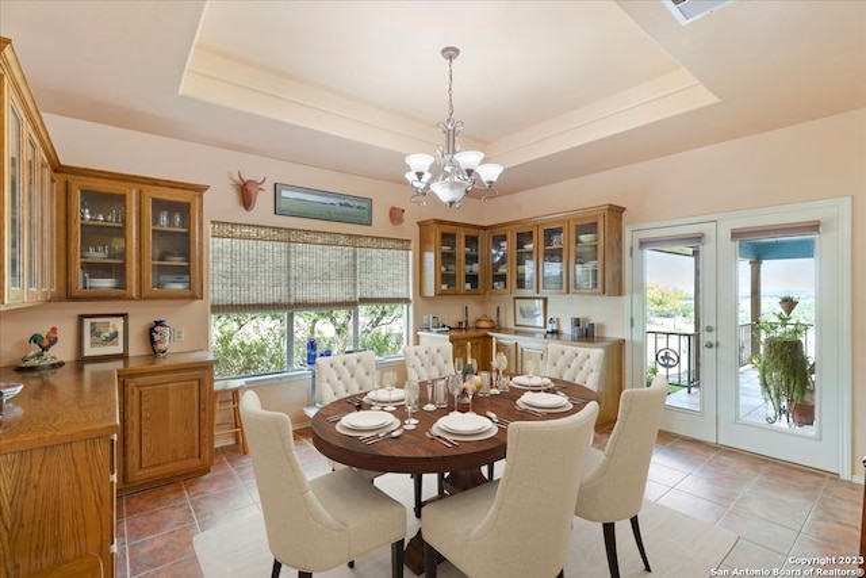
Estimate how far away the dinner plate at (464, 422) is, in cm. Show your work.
Edges: (436, 422), (492, 426)
Real size ≈ 26.6 cm
Size in pixels = √((492 - 436)² + (426 - 422)²) = 56 px
Focal length ≈ 410 px
Distance = focal length × real size / size in pixels = 410 × 26.6 / 56 = 194.8 cm
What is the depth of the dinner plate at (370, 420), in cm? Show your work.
Edges: (339, 422), (395, 419)
Real size ≈ 27.2 cm
Size in pixels = √((395 - 339)² + (422 - 419)²) = 56 px
Distance = focal length × real size / size in pixels = 410 × 27.2 / 56 = 199.1 cm
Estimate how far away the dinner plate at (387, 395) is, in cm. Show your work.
Edges: (365, 397), (404, 394)
Real size ≈ 23.8 cm
Size in pixels = √((404 - 365)² + (397 - 394)²) = 39 px
Distance = focal length × real size / size in pixels = 410 × 23.8 / 39 = 250.2 cm
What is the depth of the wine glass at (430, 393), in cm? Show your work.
Edges: (433, 379), (428, 411)
Real size ≈ 18.9 cm
Size in pixels = √((433 - 428)² + (411 - 379)²) = 32 px
Distance = focal length × real size / size in pixels = 410 × 18.9 / 32 = 242.2 cm
